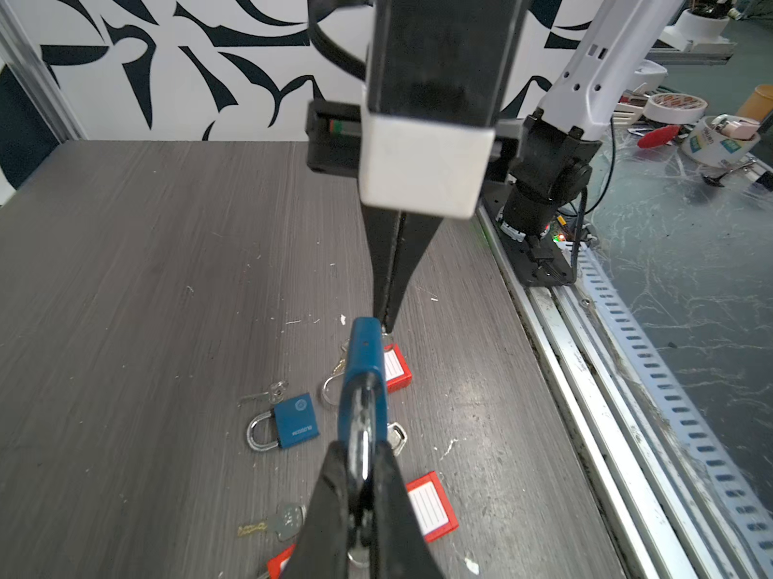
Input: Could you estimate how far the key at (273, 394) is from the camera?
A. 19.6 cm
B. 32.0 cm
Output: B. 32.0 cm
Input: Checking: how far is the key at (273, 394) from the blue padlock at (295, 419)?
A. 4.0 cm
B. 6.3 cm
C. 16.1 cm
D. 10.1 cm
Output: A. 4.0 cm
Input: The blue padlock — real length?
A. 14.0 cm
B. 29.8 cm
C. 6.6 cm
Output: C. 6.6 cm
